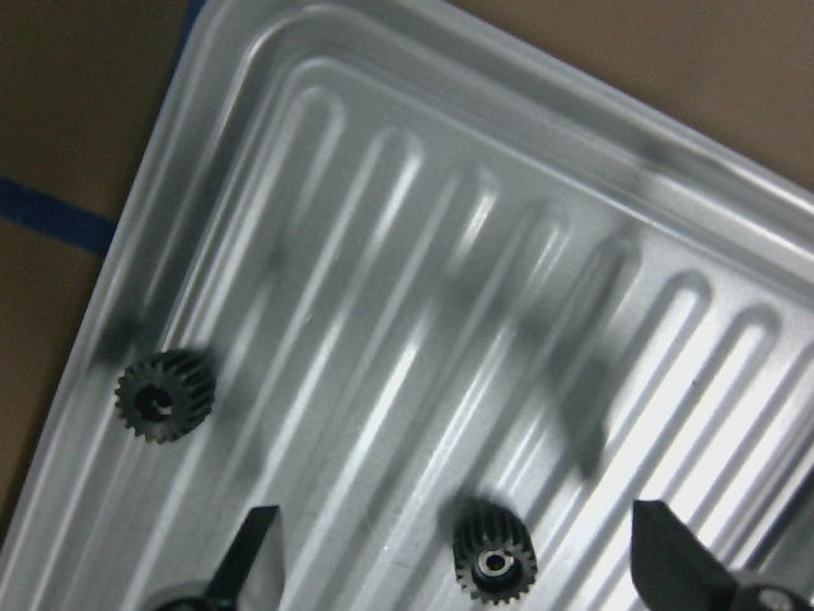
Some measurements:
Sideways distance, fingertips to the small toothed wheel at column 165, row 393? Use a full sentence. The TCP must translate sideways to align with the small toothed wheel at column 165, row 393, by 7.2 cm left.
